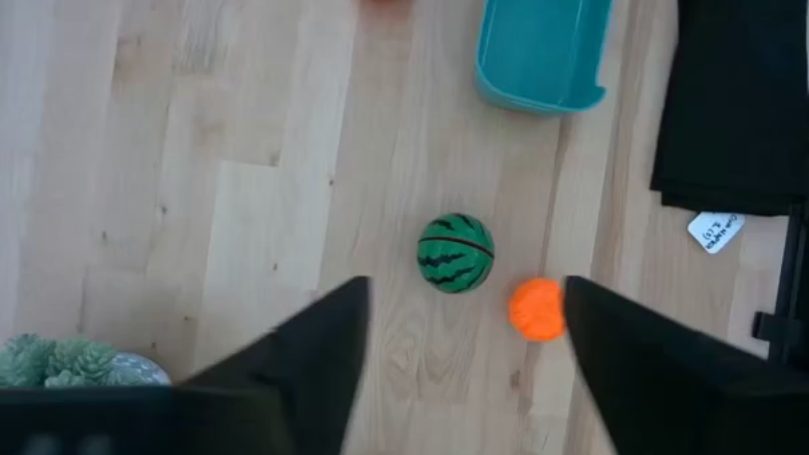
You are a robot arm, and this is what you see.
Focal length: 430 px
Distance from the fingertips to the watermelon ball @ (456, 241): 21 centimetres.
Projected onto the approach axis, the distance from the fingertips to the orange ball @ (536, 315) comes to 20 centimetres.
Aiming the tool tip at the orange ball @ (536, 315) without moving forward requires 7 centimetres to the right and 13 centimetres down.
